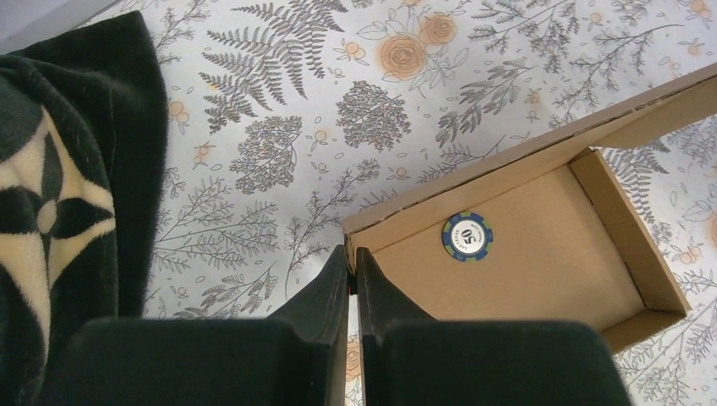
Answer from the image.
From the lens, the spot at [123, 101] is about 28.7cm away.
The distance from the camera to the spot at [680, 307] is 25.7cm.
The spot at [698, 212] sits 30.1cm from the camera.
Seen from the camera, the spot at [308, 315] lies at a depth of 7.8cm.
